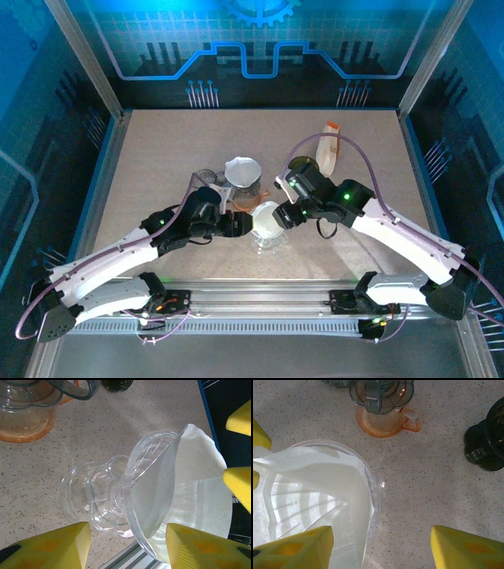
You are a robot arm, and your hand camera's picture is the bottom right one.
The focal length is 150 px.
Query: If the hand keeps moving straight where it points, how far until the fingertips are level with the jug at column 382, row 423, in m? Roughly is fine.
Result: roughly 0.25 m
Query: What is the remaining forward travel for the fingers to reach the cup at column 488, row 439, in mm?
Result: roughly 141 mm
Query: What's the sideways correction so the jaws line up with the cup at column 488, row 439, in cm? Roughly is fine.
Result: right 15 cm
